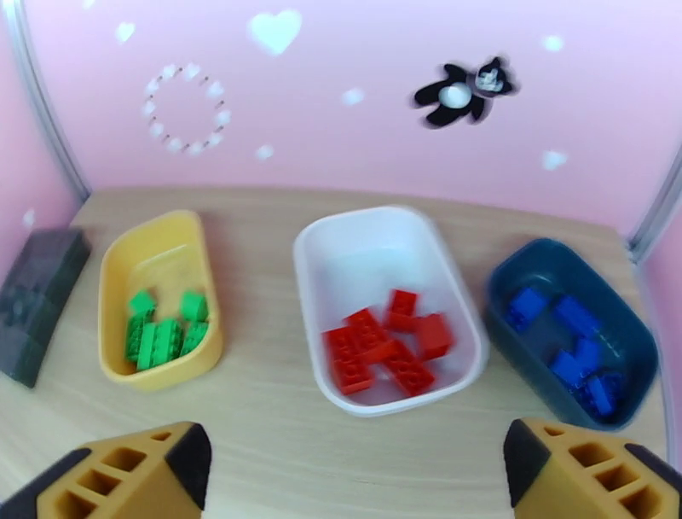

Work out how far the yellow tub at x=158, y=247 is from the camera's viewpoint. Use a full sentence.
Looking through the camera, the yellow tub at x=158, y=247 is about 19 inches away.
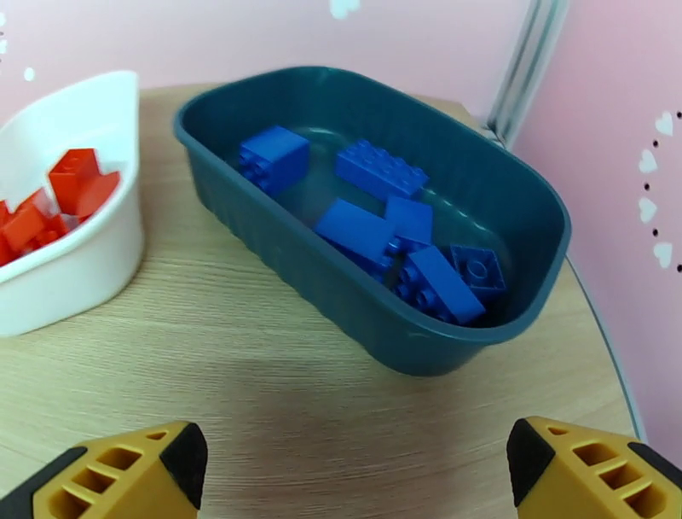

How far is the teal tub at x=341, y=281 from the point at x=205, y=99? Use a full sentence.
The 3D distance between the teal tub at x=341, y=281 and the point at x=205, y=99 comes to 7 inches.
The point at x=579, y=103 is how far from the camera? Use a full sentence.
The range from the camera to the point at x=579, y=103 is 12 inches.
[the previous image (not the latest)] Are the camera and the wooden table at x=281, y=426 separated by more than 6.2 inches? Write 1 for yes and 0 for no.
1
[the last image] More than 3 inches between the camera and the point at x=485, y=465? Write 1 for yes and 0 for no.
1
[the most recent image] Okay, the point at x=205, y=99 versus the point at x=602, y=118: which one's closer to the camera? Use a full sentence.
Of the point at x=205, y=99 and the point at x=602, y=118, the camera is closer to the point at x=205, y=99.
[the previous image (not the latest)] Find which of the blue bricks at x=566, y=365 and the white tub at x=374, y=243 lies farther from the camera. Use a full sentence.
Of the blue bricks at x=566, y=365 and the white tub at x=374, y=243, the one farther from the camera is the white tub.
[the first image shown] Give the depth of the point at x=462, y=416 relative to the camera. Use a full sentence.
Along the camera's viewing axis, the point at x=462, y=416 is 14 inches out.
